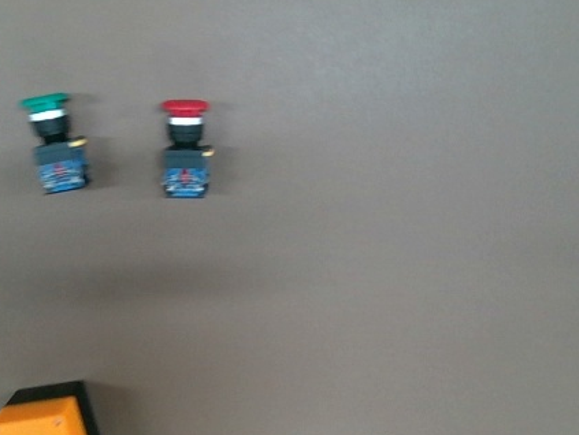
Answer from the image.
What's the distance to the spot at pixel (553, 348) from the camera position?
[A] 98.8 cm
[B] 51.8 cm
[B]
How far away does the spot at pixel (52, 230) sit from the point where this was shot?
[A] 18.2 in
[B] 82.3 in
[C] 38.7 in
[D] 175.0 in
[A]
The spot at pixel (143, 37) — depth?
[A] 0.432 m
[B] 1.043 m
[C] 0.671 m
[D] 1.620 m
[A]
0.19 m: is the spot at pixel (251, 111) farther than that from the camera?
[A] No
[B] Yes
[B]
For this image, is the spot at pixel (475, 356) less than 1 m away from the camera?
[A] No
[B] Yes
[B]
